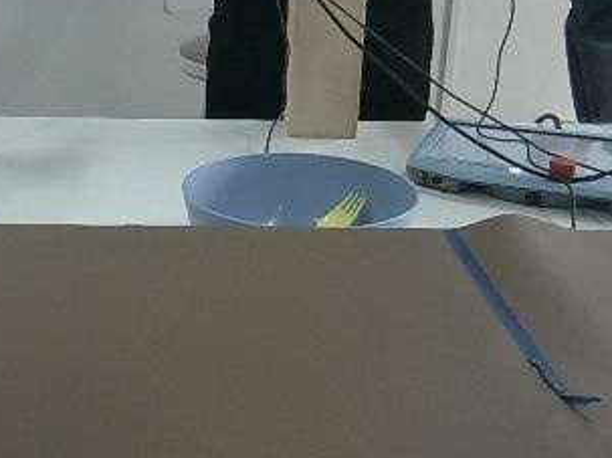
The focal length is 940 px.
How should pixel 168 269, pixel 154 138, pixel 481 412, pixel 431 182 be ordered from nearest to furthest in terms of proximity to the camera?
1. pixel 481 412
2. pixel 168 269
3. pixel 431 182
4. pixel 154 138

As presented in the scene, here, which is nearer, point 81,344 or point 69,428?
point 69,428

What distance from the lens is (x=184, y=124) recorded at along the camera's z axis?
131.7 centimetres

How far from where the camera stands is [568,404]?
481 millimetres

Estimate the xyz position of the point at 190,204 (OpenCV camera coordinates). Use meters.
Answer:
(-0.092, -0.019, 0.743)

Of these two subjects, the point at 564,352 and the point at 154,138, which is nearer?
the point at 564,352

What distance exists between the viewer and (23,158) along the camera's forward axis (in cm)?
114.0

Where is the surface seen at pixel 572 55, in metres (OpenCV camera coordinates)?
(0.545, -0.357, 1.986)

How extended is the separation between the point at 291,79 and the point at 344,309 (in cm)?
73.3

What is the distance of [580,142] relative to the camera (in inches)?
47.47

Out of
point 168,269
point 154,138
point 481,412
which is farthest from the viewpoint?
point 154,138

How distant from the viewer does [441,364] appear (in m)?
0.51

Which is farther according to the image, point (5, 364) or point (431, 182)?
point (431, 182)

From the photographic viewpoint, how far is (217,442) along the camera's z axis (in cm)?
43.1

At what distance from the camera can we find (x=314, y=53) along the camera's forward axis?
4.059 ft

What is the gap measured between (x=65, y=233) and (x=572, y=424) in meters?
0.36

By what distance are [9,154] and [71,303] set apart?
651 millimetres

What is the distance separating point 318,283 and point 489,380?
0.459 feet

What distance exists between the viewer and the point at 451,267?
2.081ft

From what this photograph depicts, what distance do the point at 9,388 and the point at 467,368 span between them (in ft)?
0.79

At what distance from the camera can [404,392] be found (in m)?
0.48

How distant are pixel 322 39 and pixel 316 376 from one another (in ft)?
2.64

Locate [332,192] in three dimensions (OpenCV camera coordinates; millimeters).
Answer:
(24, -33, 864)
